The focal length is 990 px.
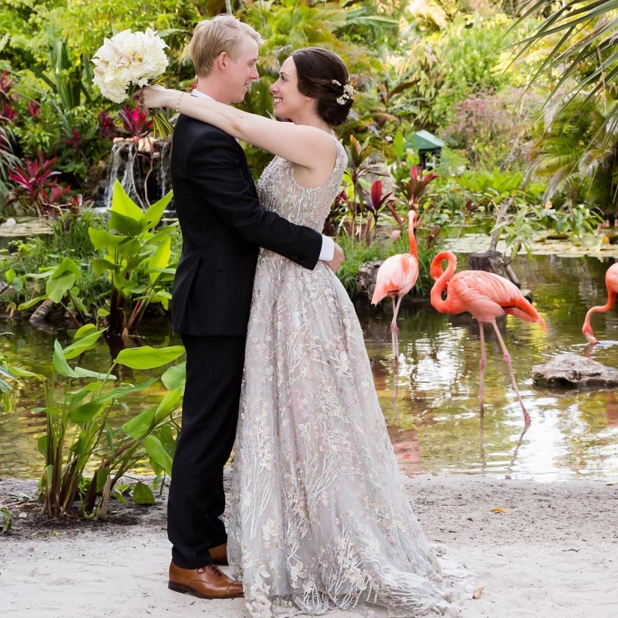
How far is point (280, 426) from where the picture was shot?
127 inches

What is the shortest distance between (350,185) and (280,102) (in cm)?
877

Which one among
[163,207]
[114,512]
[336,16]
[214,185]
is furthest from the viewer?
[336,16]

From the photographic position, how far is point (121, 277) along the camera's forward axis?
6.97 metres

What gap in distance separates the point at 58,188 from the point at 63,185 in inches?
253

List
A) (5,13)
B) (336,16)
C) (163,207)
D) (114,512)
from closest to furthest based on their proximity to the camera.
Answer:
(114,512) → (163,207) → (336,16) → (5,13)

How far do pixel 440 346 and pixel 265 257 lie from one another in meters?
5.39

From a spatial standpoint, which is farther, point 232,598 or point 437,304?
point 437,304

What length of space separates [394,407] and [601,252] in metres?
7.61

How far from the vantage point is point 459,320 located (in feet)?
31.8

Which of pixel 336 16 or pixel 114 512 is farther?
pixel 336 16

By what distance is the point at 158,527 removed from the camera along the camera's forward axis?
13.3ft

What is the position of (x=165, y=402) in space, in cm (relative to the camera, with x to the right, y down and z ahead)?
(-57, 38, 397)

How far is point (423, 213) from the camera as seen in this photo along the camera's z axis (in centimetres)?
1166

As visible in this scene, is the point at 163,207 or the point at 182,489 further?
the point at 163,207

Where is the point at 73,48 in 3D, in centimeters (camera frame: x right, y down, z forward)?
(-487, -540, 2049)

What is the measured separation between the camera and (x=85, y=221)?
34.0ft

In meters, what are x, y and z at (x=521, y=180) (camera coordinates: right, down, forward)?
(3.12, -1.88, 14.38)

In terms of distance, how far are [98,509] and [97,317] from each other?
4.69m

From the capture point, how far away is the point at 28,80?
21310 mm

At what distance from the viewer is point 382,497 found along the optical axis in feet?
10.7

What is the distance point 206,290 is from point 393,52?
85.2 ft

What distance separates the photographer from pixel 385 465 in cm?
331
